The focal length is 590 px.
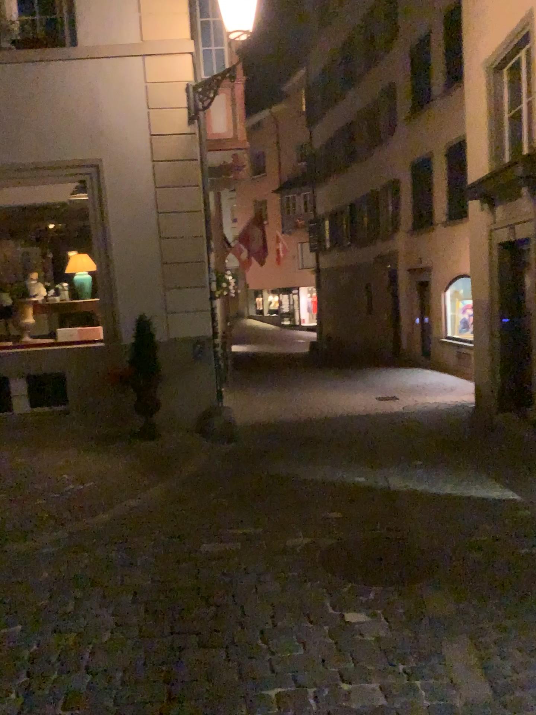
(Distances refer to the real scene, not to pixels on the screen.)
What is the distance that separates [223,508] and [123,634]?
74.9 inches

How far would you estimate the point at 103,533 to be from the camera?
13.9 feet

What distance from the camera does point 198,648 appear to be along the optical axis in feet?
8.85

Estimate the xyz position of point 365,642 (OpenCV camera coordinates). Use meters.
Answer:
(0.45, 1.34, 2.72)

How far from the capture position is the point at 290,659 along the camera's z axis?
8.48 ft

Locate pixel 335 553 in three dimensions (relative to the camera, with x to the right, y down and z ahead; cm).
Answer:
(43, 129, 378)

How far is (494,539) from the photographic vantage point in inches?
152

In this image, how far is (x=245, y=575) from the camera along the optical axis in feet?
11.4

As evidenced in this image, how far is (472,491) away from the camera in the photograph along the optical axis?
4.65 metres

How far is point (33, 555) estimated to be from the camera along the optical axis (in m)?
3.83

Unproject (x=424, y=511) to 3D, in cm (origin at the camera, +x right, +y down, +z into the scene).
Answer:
(118, 121, 445)

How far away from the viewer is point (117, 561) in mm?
3697

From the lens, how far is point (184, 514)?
182 inches

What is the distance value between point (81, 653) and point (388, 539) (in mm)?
2115
